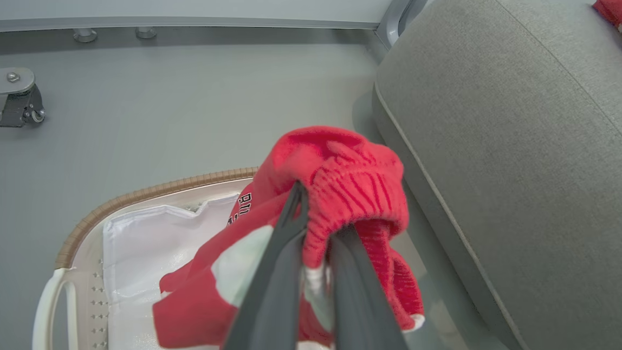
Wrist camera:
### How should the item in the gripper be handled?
Keep a firm grip on the bunched fabric and lift it slowly so it doesn't snag.

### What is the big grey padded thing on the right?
It is a piece of upholstered furniture, like a sofa or a padded seat.

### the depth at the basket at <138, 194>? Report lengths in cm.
24.9 centimeters

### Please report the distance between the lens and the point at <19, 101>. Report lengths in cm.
33.8 centimeters

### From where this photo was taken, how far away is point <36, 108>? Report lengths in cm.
36.1 centimeters

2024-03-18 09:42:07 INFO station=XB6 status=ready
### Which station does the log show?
The log shows station XB6.

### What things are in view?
Red and white cloth item, basket, grey upholstered furniture, caster, gripper

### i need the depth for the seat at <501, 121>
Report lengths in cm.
31.4 centimeters

